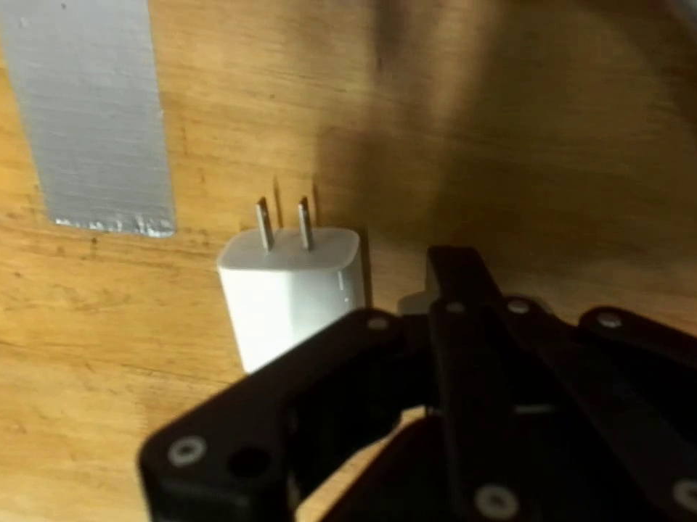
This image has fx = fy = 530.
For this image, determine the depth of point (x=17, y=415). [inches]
Roughly 10.1in.
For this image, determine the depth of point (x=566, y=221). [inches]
Roughly 6.3in.
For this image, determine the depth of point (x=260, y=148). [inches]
Roughly 6.6in.
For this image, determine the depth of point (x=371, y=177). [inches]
Roughly 6.5in.
